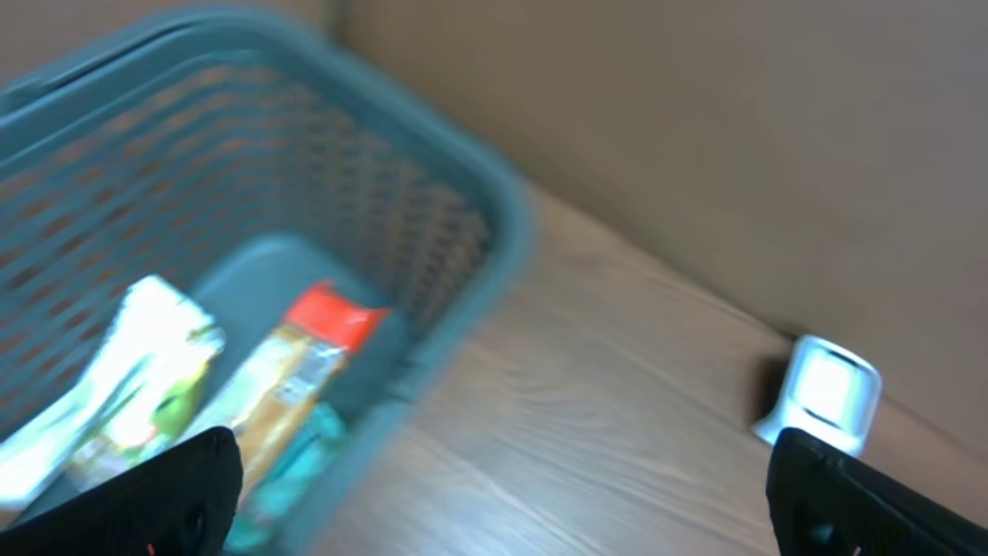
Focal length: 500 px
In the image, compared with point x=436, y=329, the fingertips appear lower.
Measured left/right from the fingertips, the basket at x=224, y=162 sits 0.235 meters to the left.
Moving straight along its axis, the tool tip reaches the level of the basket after 0.360 meters.
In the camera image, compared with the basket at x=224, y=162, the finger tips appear lower.
